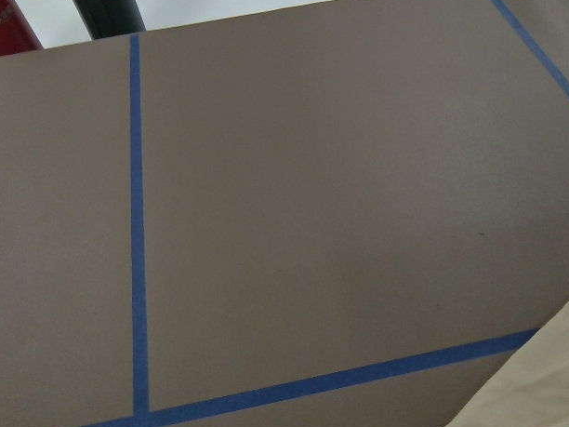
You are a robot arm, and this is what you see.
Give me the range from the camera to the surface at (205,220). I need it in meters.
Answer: 0.348 m.
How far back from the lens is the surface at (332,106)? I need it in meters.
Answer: 0.408 m.
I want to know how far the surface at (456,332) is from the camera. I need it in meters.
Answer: 0.290 m.
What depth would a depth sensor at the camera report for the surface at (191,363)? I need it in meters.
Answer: 0.287 m.
